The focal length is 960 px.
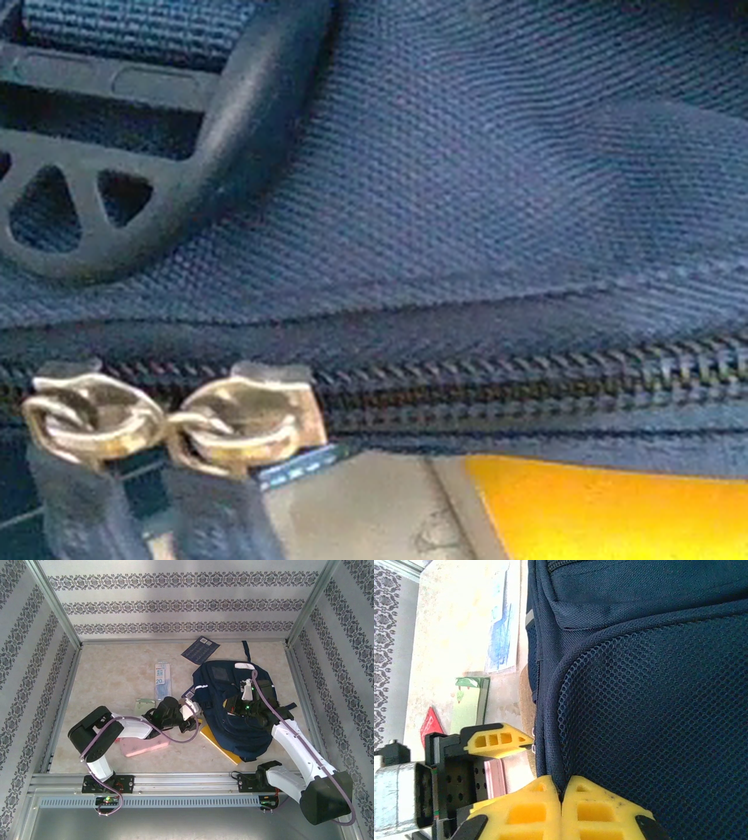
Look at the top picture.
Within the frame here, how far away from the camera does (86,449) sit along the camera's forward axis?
9.5cm

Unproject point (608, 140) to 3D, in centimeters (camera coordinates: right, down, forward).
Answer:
(2.5, -1.5, 10.1)

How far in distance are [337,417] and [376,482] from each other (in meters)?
0.08

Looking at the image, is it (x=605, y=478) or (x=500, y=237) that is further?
(x=605, y=478)

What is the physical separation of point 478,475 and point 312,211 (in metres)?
0.07

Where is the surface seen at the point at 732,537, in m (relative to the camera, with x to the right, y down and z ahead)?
(0.057, 0.041, 0.151)

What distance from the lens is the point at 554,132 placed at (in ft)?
0.33

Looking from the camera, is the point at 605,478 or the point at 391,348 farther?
the point at 605,478

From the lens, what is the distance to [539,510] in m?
0.15

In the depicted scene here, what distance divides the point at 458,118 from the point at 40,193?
0.142 feet

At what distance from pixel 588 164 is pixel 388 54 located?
0.02m

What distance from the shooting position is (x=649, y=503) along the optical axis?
154mm

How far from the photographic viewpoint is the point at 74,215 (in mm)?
96

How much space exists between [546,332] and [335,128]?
30mm

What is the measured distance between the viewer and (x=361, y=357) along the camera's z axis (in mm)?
95

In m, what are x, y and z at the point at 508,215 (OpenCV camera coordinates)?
(0.013, -0.006, 0.096)

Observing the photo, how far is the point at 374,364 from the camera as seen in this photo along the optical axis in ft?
0.31

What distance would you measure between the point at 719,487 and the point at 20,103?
12.1 centimetres

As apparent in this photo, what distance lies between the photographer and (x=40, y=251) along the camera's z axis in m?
0.09

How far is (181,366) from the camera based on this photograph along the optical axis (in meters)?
0.10

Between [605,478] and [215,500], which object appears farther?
[605,478]
